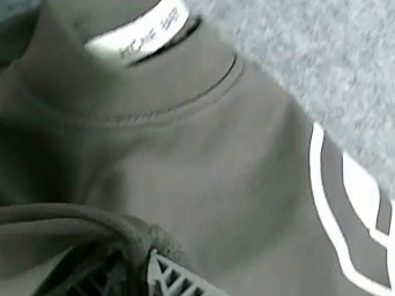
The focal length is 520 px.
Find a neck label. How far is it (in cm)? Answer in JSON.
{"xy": [135, 27], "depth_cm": 15.0}
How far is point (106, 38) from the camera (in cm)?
14.6
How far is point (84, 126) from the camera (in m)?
0.149
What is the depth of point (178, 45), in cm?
15.8
